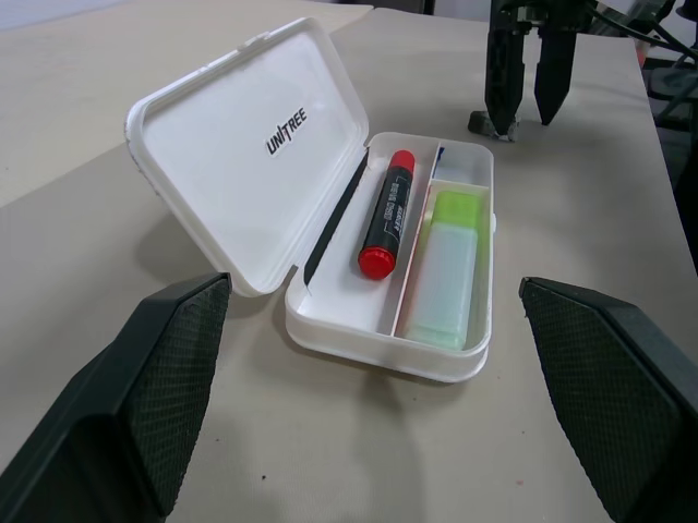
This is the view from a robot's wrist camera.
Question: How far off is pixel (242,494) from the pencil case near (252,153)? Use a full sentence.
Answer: The real-world distance between the pencil case near (252,153) and pixel (242,494) is approximately 14.2 centimetres.

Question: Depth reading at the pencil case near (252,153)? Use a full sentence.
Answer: The depth of the pencil case near (252,153) is 20.0 centimetres.

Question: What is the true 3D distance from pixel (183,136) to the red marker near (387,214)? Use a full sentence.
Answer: The Euclidean distance from pixel (183,136) to the red marker near (387,214) measures 11.1 centimetres.

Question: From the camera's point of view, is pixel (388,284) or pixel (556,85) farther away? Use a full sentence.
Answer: Of the two, pixel (556,85) and pixel (388,284), the farther is pixel (556,85).

